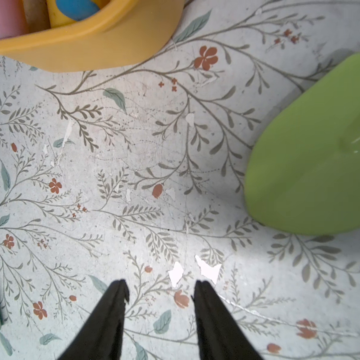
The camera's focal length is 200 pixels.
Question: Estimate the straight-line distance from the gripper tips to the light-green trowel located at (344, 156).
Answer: About 0.122 m.

